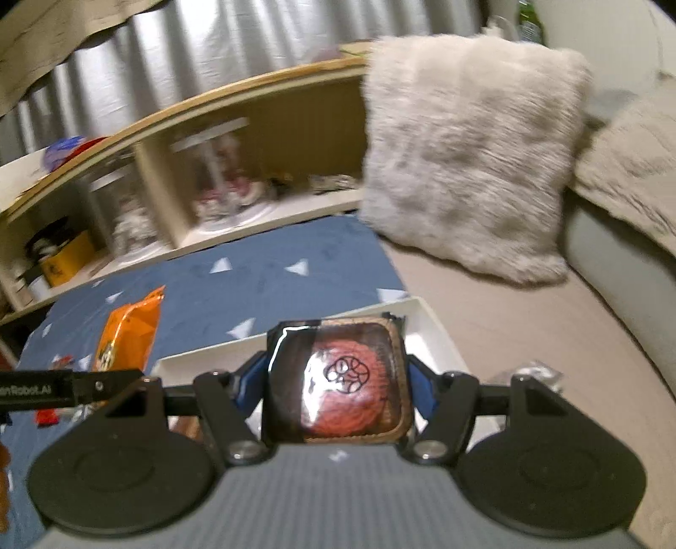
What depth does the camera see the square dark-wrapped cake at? It's about 0.115 m away.
